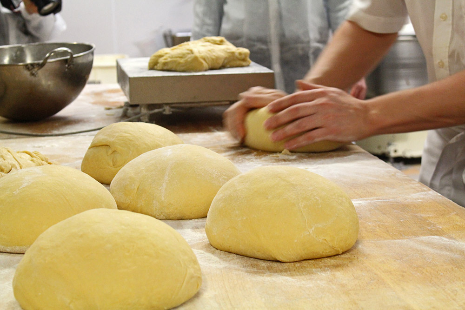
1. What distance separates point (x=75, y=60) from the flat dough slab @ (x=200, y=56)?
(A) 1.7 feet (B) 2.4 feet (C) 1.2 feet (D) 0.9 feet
D
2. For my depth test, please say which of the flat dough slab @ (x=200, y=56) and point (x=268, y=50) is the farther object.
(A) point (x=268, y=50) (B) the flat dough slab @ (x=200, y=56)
A
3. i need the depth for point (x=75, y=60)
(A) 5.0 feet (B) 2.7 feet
A
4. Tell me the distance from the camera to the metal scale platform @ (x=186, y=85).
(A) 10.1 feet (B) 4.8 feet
B
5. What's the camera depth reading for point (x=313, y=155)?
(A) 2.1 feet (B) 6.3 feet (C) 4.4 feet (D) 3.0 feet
C
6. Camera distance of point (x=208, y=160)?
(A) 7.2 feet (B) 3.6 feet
B
